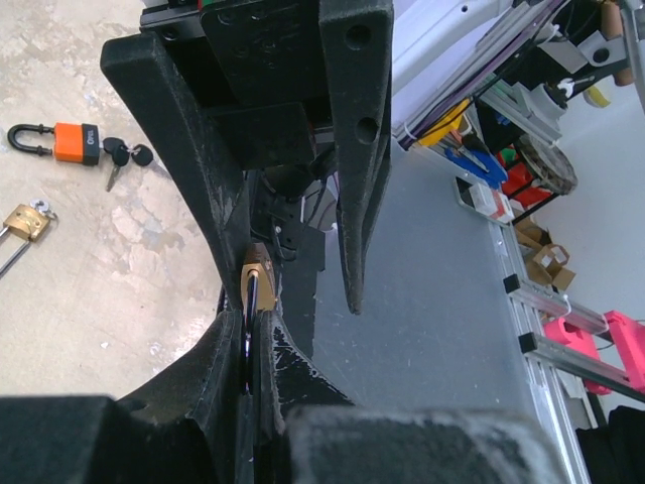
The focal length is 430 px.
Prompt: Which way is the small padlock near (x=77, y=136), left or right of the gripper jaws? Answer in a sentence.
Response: From the hand's current position, the small padlock near (x=77, y=136) is to the left.

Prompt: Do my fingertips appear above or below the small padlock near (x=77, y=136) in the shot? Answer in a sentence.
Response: In the shot, the fingertips are below the small padlock near (x=77, y=136).

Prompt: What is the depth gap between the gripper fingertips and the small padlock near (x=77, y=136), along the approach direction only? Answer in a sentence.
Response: To be level with the small padlock near (x=77, y=136), the gripper must still advance 30.6 centimeters.

